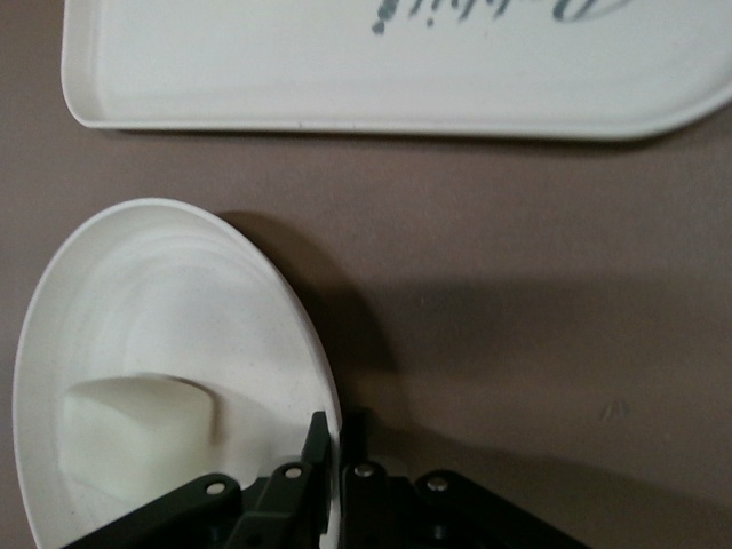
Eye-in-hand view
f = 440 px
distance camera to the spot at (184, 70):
19.3 cm
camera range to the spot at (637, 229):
11.8 cm
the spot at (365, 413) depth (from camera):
15.7 cm
